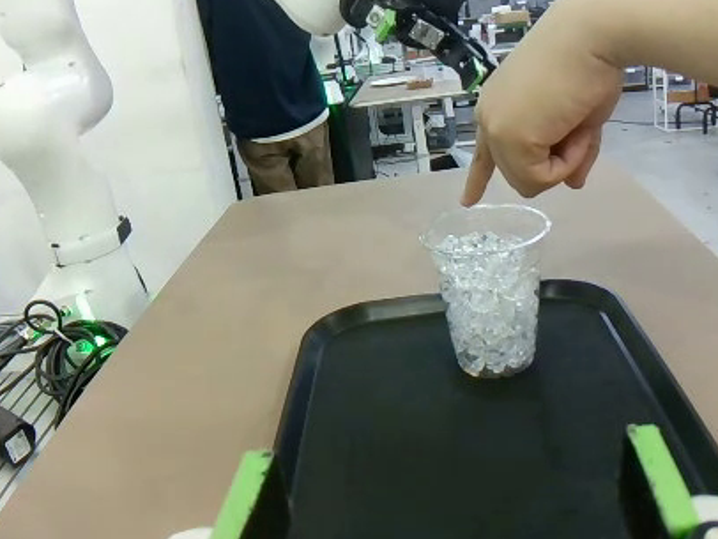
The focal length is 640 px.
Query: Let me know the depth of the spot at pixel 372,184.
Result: 37.1 in
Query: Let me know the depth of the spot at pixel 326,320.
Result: 21.1 in
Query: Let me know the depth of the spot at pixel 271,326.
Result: 22.5 in
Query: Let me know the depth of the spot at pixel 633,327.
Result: 16.9 in
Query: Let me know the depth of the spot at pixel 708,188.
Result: 121.3 in
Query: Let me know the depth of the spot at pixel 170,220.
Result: 78.3 in
